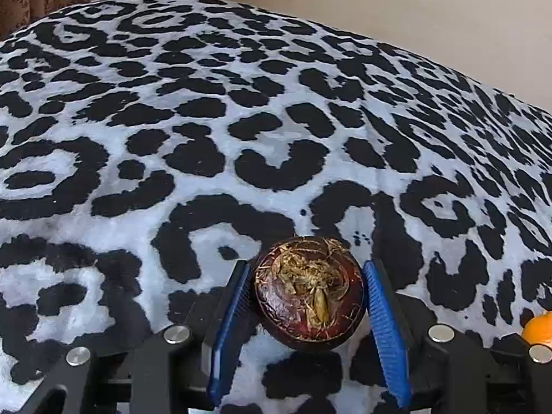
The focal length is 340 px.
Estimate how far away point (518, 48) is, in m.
0.90
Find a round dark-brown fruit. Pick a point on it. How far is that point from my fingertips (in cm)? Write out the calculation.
Where the fingertips would meet: pixel (307, 270), depth: about 13.1 cm
Round dark-brown fruit: pixel (307, 279), depth: about 10.6 cm
Forward = object depth - fingertip depth = 10.6 - 13.1 = -2.5 cm
Right of the fingertips: about 0.0 cm
Down from the fingertips: about -0.3 cm
Total distance = sqrt(forward^2 + right^2 + down^2) = sqrt((-2.5)^2 + 0.0^2 + (-0.3)^2) = 2.5 cm
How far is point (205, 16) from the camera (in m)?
0.32
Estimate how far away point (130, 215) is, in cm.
15.0
